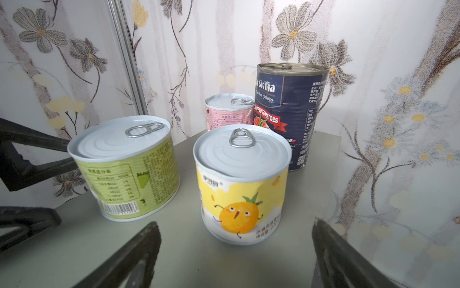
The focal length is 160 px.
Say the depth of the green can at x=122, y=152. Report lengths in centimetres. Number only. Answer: 12.1
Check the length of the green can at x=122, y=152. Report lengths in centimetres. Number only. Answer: 9.3
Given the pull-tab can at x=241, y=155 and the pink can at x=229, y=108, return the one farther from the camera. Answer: pink can
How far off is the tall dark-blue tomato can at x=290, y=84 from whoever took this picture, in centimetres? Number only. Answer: 15.1
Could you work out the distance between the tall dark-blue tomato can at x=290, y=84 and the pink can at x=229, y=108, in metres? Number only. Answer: 0.084
